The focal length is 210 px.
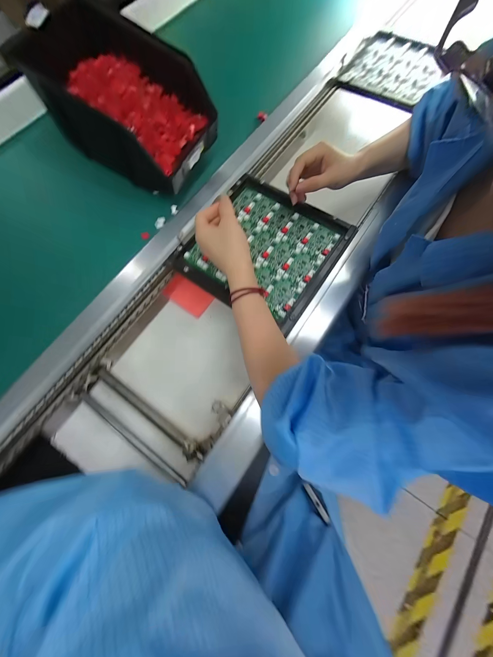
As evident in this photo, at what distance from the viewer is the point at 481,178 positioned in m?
0.185

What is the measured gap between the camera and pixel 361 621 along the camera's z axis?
277 millimetres

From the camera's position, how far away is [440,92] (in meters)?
0.284

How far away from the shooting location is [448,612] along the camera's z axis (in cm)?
68.5

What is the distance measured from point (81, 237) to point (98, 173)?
15.7cm

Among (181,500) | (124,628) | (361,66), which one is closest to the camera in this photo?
(124,628)

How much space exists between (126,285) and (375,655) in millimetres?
584

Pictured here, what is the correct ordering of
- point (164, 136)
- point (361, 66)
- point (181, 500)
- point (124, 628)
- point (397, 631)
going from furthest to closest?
point (397, 631) → point (361, 66) → point (164, 136) → point (181, 500) → point (124, 628)

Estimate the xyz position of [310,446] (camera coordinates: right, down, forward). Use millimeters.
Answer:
(53, 97, 176)

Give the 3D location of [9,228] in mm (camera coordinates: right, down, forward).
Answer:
(-448, -190, 403)

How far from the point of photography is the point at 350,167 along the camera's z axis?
0.316m

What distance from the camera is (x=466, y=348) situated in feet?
0.453

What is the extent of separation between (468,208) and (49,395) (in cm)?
54.0

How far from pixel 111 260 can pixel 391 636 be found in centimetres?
140.8

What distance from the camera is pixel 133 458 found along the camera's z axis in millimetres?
359

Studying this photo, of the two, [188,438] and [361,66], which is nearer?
[188,438]

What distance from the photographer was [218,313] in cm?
44.4

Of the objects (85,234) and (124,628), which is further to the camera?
(85,234)

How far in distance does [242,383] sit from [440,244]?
343 millimetres

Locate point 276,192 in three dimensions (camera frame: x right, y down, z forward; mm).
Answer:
(53, -240, 376)

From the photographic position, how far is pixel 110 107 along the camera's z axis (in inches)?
12.41

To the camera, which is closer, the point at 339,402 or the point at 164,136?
the point at 339,402

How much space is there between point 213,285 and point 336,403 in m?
0.249
